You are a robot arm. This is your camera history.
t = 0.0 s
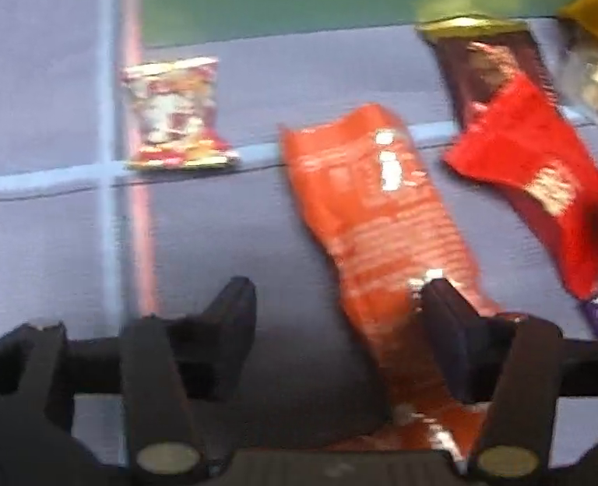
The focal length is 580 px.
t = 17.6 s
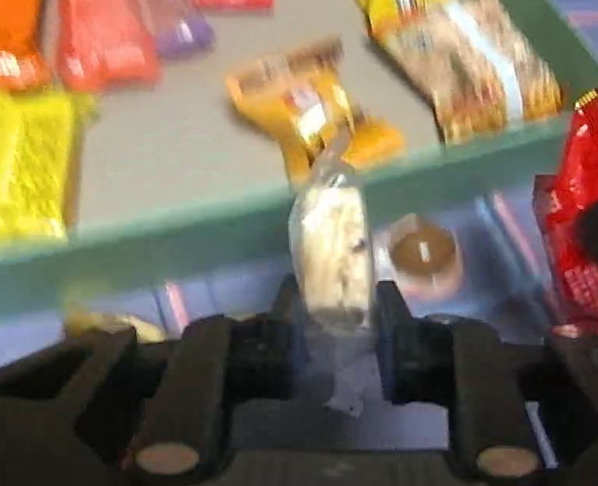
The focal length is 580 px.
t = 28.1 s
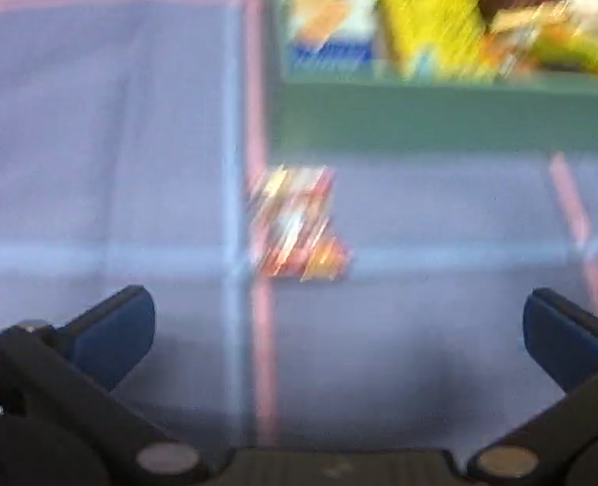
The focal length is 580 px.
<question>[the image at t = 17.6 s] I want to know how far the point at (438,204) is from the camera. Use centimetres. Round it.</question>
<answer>about 27 centimeters</answer>
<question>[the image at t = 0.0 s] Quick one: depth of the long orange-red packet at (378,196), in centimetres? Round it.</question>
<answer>about 18 centimeters</answer>
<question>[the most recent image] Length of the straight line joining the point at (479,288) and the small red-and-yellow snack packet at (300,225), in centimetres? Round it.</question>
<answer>about 8 centimeters</answer>
